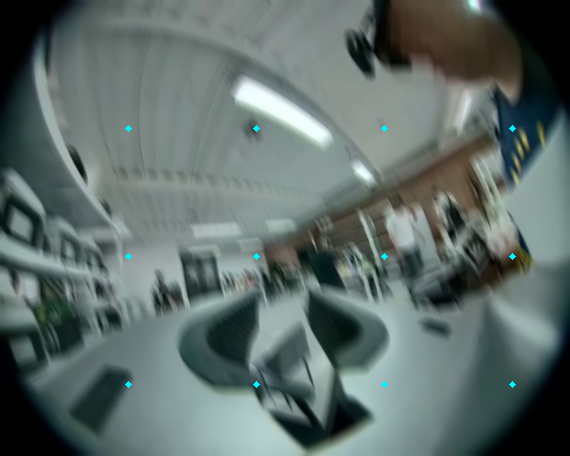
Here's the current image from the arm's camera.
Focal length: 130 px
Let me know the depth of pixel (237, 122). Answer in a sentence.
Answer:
It's about 1.33 m away.
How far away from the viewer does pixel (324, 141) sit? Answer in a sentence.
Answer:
It's about 1.49 m away.
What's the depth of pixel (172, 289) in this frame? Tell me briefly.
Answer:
Estimated at 3.26 m.
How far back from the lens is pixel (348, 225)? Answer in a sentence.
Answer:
It's roughly 4.30 m from the lens.
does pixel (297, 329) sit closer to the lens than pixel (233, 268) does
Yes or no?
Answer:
yes
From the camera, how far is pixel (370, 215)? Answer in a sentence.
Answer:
Its depth is about 3.69 m.
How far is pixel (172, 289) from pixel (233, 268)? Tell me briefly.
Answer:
Roughly 2.29 m in a straight line.
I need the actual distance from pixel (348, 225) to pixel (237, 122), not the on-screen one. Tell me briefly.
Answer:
4.25 m
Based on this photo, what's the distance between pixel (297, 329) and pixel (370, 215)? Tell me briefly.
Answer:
Looks like 3.95 m.
